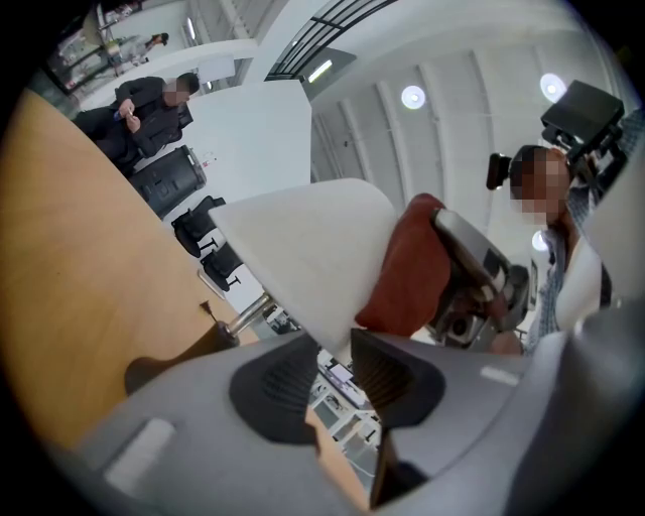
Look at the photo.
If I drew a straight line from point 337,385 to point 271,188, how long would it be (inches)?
113.4
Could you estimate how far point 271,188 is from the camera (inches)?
95.6
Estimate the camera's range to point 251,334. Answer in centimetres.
54.5
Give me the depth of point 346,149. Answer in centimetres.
440.9
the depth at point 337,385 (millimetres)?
1093
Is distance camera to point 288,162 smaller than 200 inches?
Yes.
